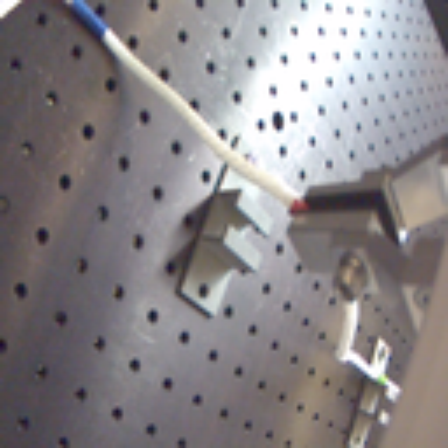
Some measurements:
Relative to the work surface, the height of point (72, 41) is 0 centimeters.
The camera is 20 centimeters above the work surface.
